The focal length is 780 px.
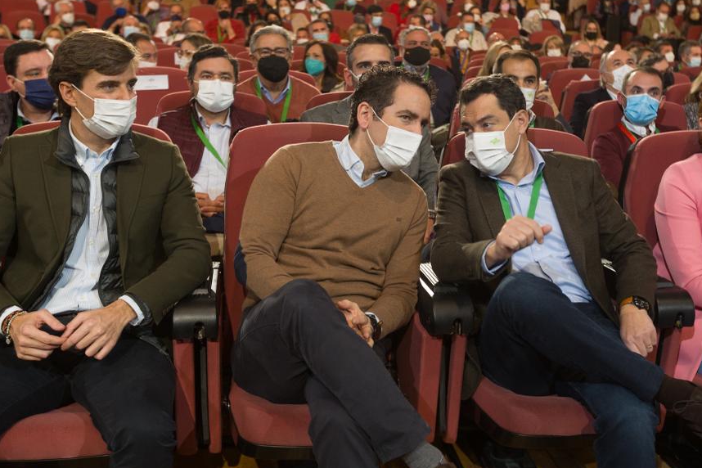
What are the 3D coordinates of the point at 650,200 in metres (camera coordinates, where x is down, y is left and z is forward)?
(-0.10, -0.87, 2.25)

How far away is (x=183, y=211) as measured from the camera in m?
1.87

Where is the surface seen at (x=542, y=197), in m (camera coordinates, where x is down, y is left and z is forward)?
(-0.10, -0.51, 2.07)

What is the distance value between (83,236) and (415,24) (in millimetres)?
6783

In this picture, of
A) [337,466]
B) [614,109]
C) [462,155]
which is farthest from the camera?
[614,109]

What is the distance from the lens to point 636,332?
5.77 ft

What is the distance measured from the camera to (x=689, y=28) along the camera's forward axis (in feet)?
35.7

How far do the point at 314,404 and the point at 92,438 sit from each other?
0.44m

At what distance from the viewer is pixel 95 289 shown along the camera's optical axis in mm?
1806

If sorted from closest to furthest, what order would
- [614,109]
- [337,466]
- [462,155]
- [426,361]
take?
[337,466] < [426,361] < [462,155] < [614,109]

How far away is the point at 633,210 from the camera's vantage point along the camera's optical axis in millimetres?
2235

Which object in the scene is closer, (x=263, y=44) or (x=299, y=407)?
(x=299, y=407)

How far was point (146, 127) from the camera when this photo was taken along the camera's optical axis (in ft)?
6.82

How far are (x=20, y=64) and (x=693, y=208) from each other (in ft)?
7.70

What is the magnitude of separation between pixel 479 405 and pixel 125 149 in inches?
40.1

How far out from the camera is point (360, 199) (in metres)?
1.90

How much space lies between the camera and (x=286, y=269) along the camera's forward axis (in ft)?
6.16

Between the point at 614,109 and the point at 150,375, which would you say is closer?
the point at 150,375

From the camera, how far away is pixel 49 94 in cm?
281

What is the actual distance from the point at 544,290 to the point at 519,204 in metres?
0.38

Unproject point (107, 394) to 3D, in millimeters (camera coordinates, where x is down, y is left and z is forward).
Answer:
(321, 485, 1571)

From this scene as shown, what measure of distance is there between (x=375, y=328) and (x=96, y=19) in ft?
26.1

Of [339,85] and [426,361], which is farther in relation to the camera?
[339,85]
